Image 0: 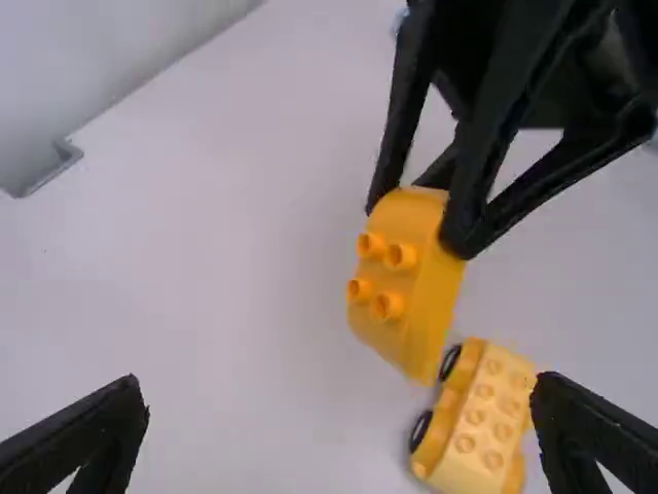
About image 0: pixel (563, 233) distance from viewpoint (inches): 13
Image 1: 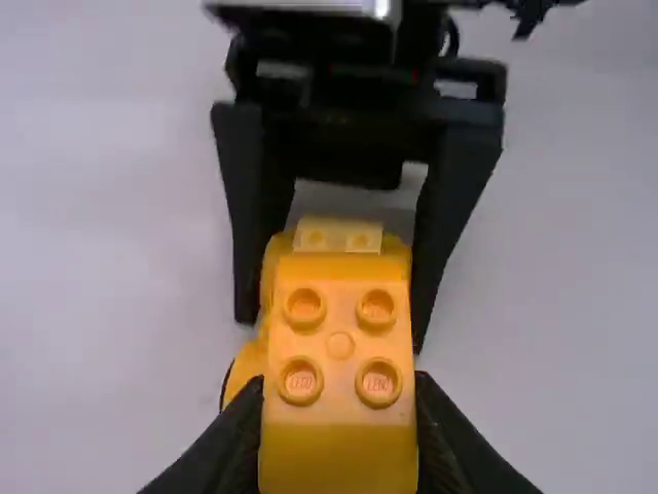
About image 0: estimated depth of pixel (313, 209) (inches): 13
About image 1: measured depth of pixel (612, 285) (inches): 7
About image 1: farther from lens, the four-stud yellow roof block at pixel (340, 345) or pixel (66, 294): pixel (66, 294)
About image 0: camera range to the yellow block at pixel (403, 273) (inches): 5
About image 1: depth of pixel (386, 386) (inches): 3
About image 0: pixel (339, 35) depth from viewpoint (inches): 19
